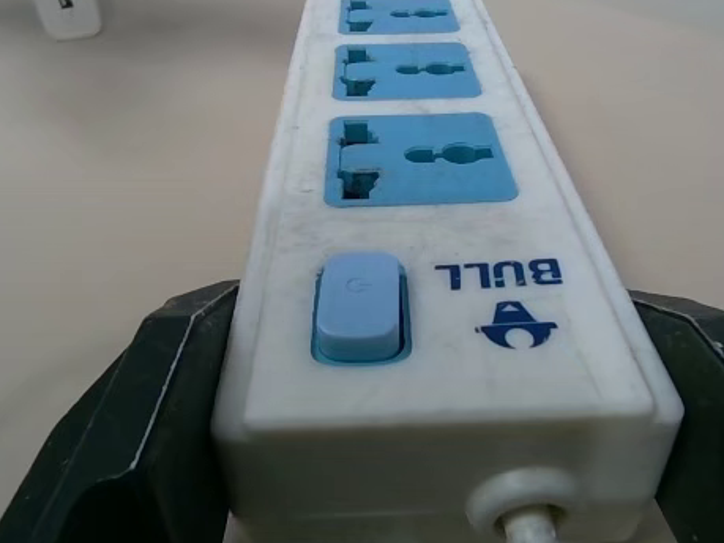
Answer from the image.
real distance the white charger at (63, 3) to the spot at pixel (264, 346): 10.0 inches
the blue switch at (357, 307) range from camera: 3.0 inches
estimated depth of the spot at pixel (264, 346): 3.0 inches
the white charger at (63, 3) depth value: 10.5 inches
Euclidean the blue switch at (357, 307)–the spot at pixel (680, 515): 1.8 inches
